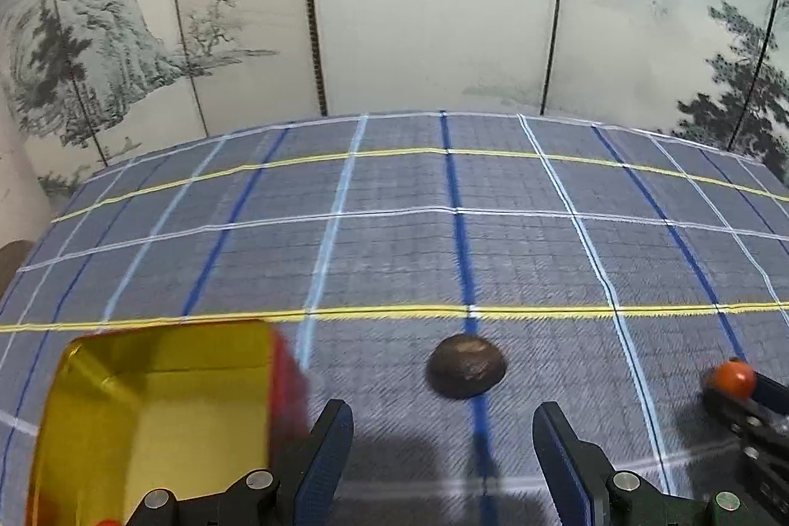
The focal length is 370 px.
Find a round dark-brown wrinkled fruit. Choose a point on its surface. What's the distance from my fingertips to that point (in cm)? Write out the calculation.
Where the fingertips would meet: pixel (439, 405), depth ≈ 13.1 cm
Round dark-brown wrinkled fruit: pixel (464, 366), depth ≈ 18.9 cm
Forward = object depth - fingertip depth = 18.9 - 13.1 = 5.8 cm
Right of the fingertips ≈ 1.3 cm
Down from the fingertips ≈ -0.6 cm
Distance = sqrt(forward^2 + right^2 + down^2) = sqrt(5.8^2 + 1.3^2 + (-0.6)^2) = 6.0 cm
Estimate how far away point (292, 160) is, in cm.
36.3
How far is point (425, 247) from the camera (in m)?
0.272
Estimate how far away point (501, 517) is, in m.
0.157
